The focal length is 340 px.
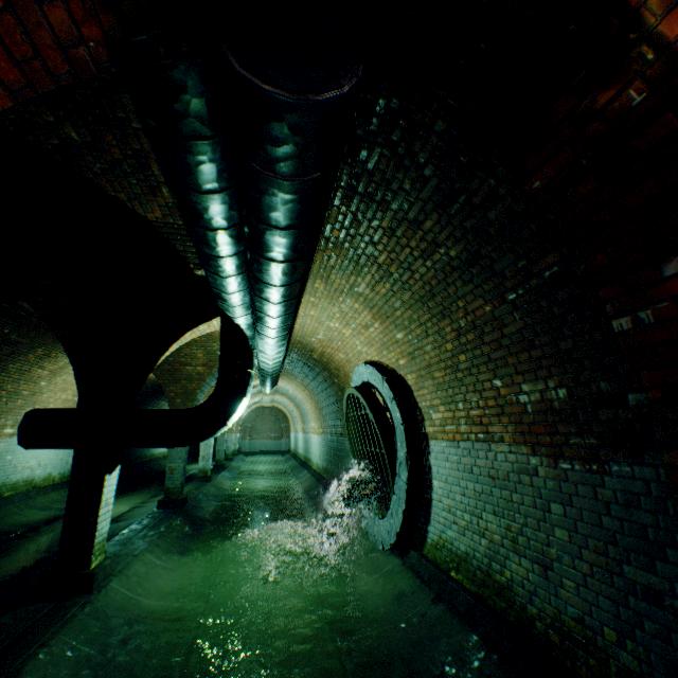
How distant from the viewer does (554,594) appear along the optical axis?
9.20ft

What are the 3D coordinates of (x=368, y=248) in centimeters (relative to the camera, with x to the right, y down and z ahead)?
(36, -111, 417)

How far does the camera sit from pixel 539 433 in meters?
3.00

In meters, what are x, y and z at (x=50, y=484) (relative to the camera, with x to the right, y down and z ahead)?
(-9.95, 5.02, 11.69)

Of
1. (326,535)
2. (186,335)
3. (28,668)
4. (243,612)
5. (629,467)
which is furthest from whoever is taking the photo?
(326,535)

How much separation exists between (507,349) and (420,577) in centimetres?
364

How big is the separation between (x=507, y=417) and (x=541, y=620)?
66.9 inches

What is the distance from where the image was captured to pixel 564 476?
2752mm

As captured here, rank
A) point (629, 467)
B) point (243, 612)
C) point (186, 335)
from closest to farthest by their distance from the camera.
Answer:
point (629, 467)
point (243, 612)
point (186, 335)

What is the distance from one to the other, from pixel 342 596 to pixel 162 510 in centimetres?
620

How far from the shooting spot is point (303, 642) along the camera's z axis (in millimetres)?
4137

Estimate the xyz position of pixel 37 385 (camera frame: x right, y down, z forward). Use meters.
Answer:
(-9.09, 1.39, 10.23)

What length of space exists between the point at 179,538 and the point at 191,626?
3.34 meters

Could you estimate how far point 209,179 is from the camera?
96.0 inches

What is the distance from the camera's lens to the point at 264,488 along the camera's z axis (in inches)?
592

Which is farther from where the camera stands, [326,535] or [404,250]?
[326,535]

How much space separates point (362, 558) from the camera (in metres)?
6.08

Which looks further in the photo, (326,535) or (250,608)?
(326,535)

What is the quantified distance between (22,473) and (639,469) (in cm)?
1456

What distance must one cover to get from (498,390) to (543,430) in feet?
2.07

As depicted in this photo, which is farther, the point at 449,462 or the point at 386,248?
the point at 449,462

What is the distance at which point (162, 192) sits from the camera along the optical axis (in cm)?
347

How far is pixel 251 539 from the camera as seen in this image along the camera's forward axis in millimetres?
8039
